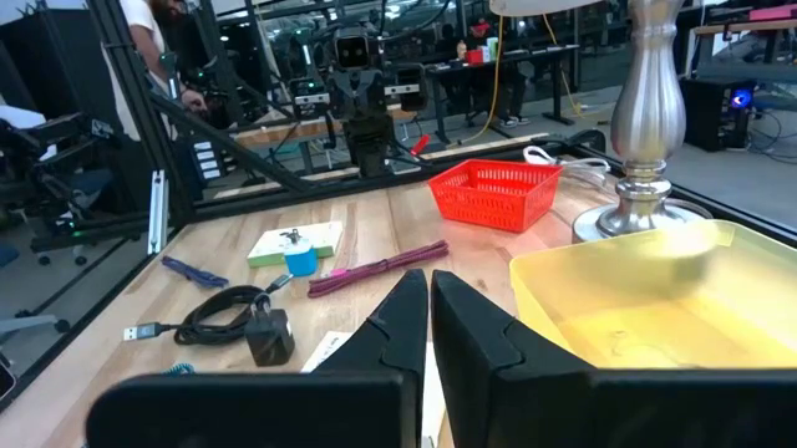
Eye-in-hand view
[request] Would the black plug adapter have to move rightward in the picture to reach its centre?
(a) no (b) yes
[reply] (b)
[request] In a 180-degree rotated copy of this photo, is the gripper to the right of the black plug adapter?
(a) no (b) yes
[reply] (a)
